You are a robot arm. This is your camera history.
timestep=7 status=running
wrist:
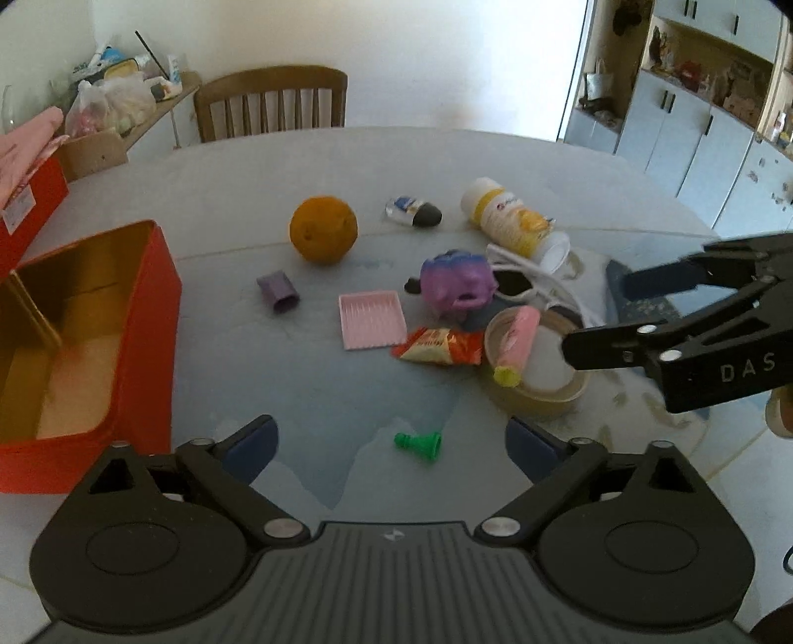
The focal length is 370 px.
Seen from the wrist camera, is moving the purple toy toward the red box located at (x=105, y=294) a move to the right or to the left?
left
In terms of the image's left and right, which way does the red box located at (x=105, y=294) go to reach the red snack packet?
right
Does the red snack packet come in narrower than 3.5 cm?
yes
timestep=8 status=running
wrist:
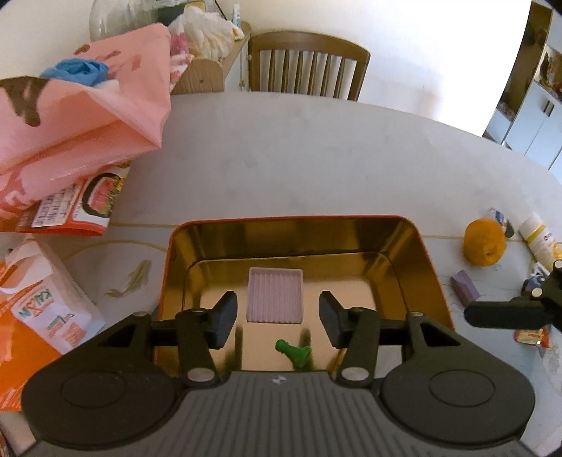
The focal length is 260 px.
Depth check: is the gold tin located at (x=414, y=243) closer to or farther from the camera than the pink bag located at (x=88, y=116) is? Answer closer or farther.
farther
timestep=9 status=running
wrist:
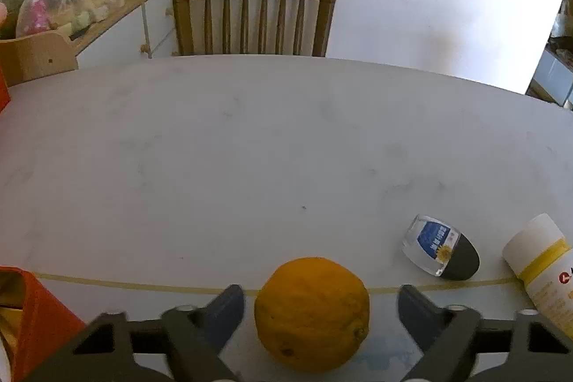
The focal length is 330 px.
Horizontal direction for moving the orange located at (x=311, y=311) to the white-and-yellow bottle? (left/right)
right
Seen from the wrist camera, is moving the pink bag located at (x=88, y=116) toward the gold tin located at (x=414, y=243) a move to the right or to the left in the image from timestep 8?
right
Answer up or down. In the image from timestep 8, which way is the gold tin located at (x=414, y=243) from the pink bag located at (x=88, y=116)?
down
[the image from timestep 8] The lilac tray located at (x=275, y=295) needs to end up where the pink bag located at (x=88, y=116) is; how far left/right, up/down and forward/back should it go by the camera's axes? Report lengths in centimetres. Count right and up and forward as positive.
[-11, +12, -8]
